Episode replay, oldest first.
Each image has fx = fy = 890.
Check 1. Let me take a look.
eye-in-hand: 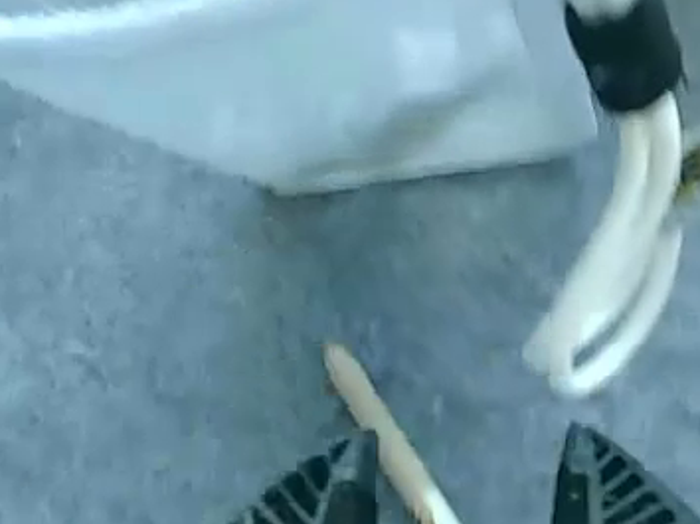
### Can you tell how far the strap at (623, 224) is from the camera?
7.0 inches.

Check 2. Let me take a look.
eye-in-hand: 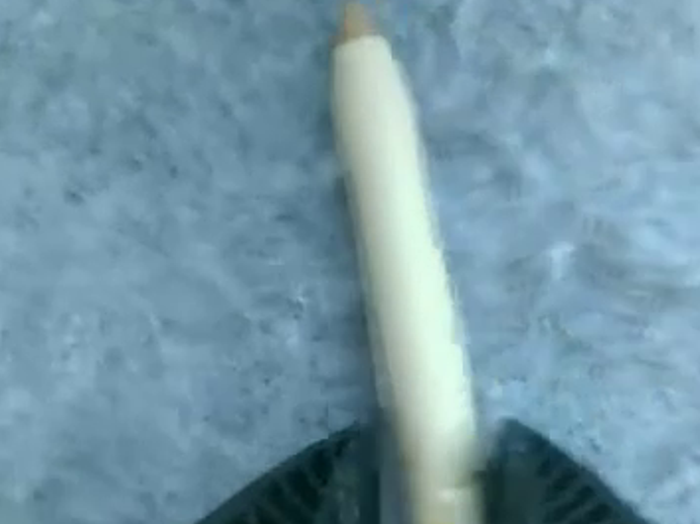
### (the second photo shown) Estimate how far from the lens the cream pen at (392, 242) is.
4.7 inches.

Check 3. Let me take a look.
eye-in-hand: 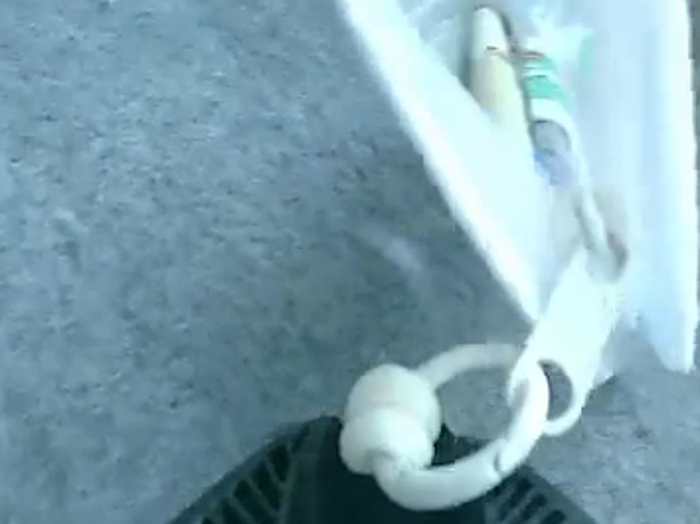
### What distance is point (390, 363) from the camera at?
10.8 inches.

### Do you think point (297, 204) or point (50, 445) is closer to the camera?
Point (50, 445).

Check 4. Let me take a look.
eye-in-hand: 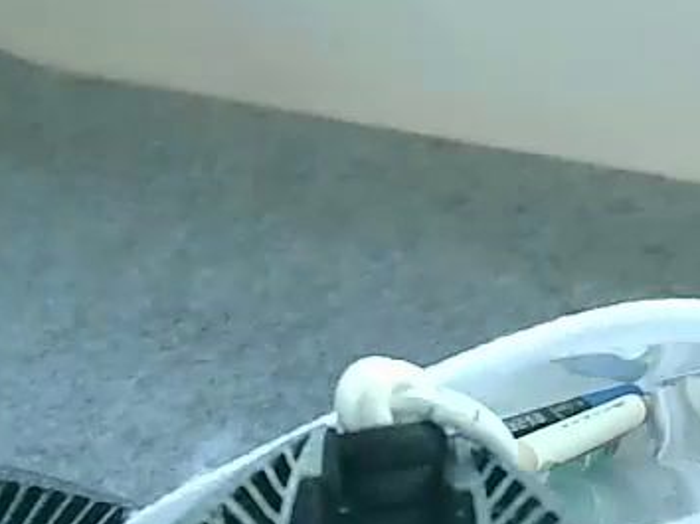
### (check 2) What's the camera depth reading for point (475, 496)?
4.5 inches.

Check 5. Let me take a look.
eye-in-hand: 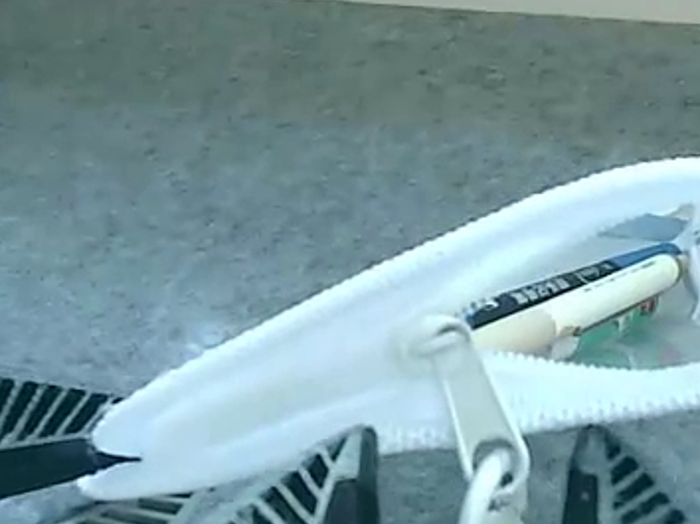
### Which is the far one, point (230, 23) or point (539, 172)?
Point (230, 23).

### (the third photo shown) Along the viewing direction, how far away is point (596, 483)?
10.1 inches.

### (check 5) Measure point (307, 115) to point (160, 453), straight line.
12.7 inches.

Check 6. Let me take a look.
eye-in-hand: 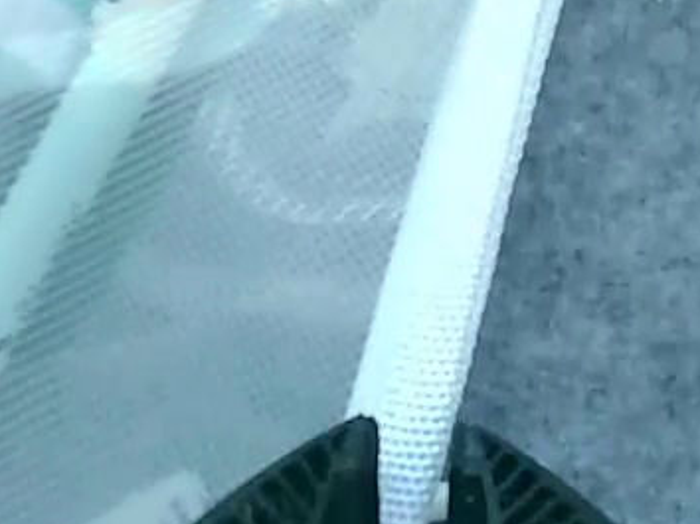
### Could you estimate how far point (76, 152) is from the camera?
6.2 inches.

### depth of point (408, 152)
5.5 inches.

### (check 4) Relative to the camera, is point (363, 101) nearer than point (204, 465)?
No.

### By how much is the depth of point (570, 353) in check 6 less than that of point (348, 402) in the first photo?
5.7 inches.

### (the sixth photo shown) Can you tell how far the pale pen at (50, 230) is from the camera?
6.1 inches.

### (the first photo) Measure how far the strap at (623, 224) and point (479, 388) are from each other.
4.6 inches.

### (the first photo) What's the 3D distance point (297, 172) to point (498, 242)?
2.9 inches.

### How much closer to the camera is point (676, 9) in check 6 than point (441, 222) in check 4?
12.3 inches.

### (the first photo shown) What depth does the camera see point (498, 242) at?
12.1 inches.

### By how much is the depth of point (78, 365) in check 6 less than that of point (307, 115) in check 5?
12.3 inches.

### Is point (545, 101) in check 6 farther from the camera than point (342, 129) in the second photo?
Yes.

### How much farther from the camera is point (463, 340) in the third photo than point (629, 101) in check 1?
4.8 inches.

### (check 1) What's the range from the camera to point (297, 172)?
11.8 inches.

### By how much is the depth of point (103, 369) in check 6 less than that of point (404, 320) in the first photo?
6.1 inches.

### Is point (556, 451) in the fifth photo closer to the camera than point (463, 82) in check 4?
Yes.

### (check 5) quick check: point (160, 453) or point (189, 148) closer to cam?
Point (160, 453).

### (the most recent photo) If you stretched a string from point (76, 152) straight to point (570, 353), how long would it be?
3.5 inches.

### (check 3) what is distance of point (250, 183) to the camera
12.4 inches.

